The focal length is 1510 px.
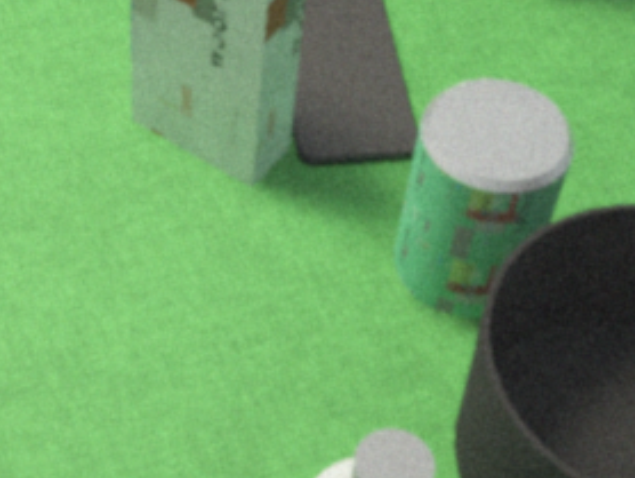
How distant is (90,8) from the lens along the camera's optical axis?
929 mm

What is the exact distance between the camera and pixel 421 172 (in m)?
0.748

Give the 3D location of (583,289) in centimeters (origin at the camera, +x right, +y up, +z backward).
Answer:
(13.4, -2.6, -78.2)

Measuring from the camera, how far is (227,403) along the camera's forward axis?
760 millimetres

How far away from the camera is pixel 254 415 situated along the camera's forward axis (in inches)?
29.81

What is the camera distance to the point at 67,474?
2.382 ft

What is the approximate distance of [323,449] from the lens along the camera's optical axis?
749 millimetres

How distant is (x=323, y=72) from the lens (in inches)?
35.40

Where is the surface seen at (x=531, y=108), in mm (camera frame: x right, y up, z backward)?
(103, 63, -752)

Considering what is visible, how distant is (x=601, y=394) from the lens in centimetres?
77.9

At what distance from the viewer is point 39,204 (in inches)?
32.62
